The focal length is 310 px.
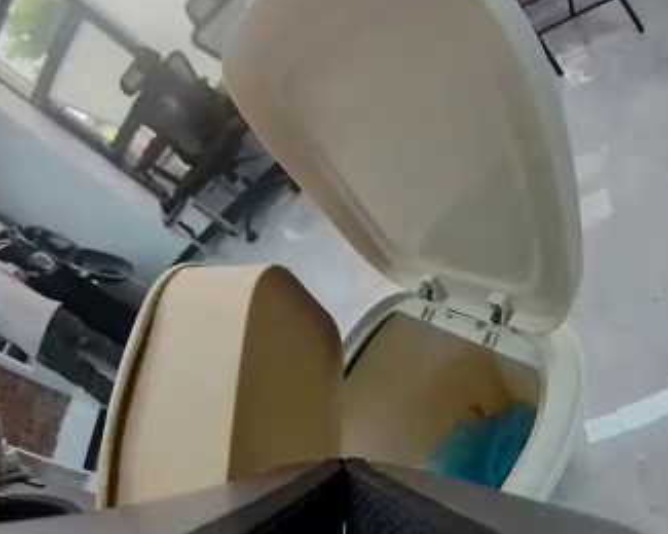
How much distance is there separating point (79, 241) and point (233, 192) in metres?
1.54

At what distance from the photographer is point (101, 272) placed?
1.78m

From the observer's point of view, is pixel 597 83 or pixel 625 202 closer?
pixel 625 202

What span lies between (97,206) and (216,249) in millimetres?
1107

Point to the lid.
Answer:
(397, 107)

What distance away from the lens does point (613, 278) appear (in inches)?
18.03

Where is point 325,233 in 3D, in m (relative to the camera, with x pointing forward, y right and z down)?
(1.213, -0.032, -0.133)

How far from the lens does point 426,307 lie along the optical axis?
0.26m

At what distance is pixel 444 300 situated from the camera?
0.789 ft

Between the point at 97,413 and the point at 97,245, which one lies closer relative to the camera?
the point at 97,413

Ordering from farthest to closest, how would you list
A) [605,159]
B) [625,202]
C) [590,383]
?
[605,159] → [625,202] → [590,383]

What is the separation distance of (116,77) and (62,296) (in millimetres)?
1536

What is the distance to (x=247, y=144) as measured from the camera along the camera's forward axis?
5.754 ft

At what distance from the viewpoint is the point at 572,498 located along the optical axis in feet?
1.05

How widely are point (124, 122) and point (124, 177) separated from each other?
426 mm

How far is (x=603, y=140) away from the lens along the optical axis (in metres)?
0.62

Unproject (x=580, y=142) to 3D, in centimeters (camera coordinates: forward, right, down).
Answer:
(66.5, 63.4, -34.3)

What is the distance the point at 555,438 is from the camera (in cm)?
14.1
